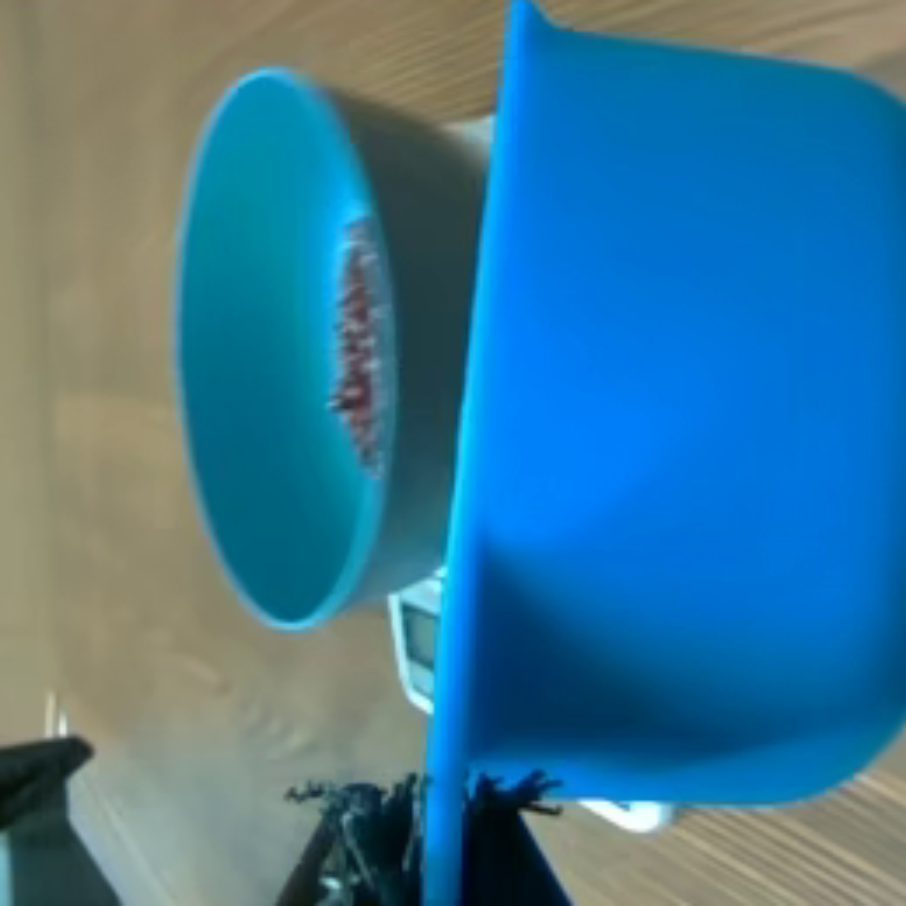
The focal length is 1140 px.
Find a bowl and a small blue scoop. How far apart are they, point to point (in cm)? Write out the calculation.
Bowl: at (295, 522), depth ≈ 39.6 cm
Small blue scoop: at (638, 606), depth ≈ 9.7 cm
Gap across the image ≈ 7.2 cm
Depth gap = 39.6 - 9.7 = 29.9 cm
Distance = sqrt(gap across the image^2 + depth gap^2) = sqrt(7.2^2 + 29.9^2) = 30.8 cm
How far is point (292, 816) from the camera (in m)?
0.616
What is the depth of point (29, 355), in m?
1.074
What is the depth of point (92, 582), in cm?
97.3
